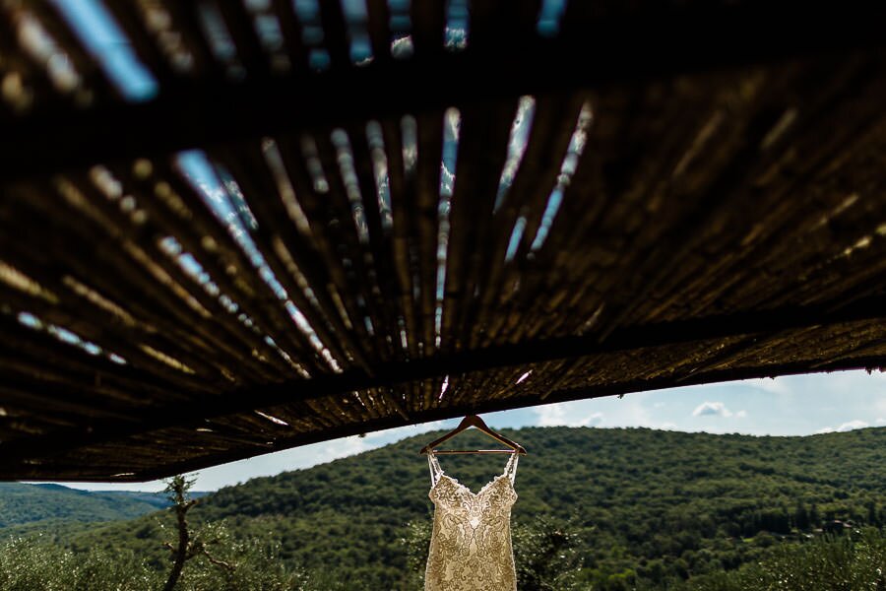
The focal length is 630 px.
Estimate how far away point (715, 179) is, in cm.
119.6
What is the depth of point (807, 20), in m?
0.930
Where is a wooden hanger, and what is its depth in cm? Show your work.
Location: (481, 428)
Edges: (422, 447), (522, 445)
Size in the image = sqrt((522 - 422)^2 + (447 - 445)^2) = 100 px
Actual size: about 43.5 cm
Distance = focal length * actual size / size in the image = 630 * 43.5 / 100 = 274.1 cm
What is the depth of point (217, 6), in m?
0.933
